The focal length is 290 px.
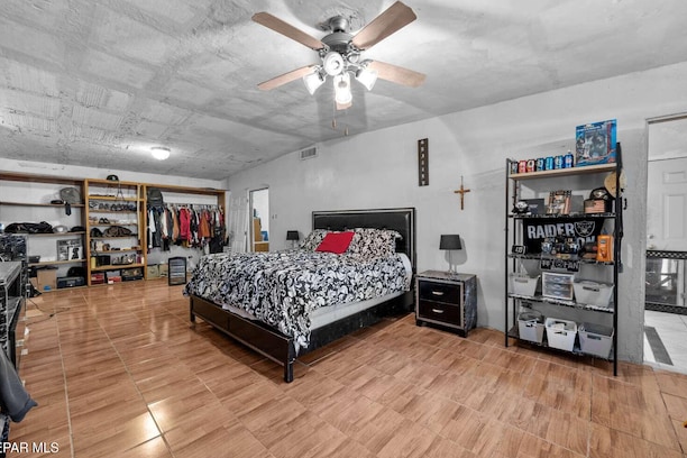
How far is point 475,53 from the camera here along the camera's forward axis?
2.27 metres

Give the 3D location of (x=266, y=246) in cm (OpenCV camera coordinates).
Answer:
(-184, 41, 696)

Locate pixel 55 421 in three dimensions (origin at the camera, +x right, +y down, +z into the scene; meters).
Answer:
(-1.74, 1.16, 1.75)

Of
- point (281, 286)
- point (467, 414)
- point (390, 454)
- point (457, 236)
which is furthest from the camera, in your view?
point (457, 236)

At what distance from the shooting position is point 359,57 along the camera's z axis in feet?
7.17

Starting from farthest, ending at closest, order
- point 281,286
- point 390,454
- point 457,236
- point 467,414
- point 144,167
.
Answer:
point 144,167 → point 457,236 → point 281,286 → point 467,414 → point 390,454

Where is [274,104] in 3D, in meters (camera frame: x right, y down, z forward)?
(-0.78, -1.39, 3.29)

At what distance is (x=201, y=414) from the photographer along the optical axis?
1.83m

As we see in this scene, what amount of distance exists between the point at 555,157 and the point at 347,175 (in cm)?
270

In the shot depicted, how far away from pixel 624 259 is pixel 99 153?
699 centimetres

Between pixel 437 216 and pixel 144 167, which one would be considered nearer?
pixel 437 216

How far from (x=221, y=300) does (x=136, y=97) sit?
2238 mm

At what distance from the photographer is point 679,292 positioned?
3.91m

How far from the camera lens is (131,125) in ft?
12.1

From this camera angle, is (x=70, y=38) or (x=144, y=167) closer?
(x=70, y=38)

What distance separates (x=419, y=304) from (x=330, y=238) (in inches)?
57.7

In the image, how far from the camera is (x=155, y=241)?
6232 millimetres

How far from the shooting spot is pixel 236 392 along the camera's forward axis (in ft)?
6.83

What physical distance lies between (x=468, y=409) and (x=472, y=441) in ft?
0.98

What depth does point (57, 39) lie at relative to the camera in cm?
202

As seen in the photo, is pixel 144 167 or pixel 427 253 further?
pixel 144 167

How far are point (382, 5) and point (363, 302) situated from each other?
8.02 feet

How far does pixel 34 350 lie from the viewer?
2.68m
